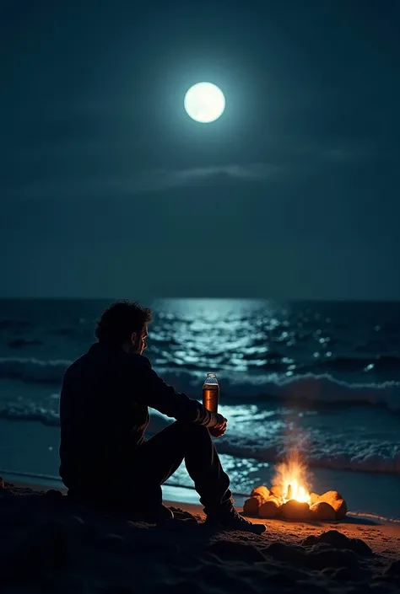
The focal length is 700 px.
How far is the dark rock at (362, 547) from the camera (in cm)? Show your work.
Endpoints: (349, 539), (372, 554)
Actual size ≈ 16.6 cm
Apparent size = √((372 − 349)² + (554 − 539)²) = 27 px
Depth = focal length × actual size / apparent size = 700 × 16.6 / 27 = 430.4 cm
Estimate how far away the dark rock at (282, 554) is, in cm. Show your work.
Endpoints: (265, 548), (305, 557)
Actual size ≈ 22.7 cm
Apparent size = √((305 − 265)² + (557 − 548)²) = 41 px
Depth = focal length × actual size / apparent size = 700 × 22.7 / 41 = 387.6 cm
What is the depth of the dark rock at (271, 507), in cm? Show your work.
Endpoints: (259, 508), (280, 508)
Actual size ≈ 17.9 cm
Apparent size = 280 − 259 = 21 px
Depth = focal length × actual size / apparent size = 700 × 17.9 / 21 = 596.7 cm
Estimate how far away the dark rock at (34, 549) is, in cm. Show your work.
Endpoints: (0, 571), (68, 539)
Actual size ≈ 36.0 cm
Apparent size = √((68 − 0)² + (571 − 539)²) = 75 px
Depth = focal length × actual size / apparent size = 700 × 36.0 / 75 = 336.0 cm
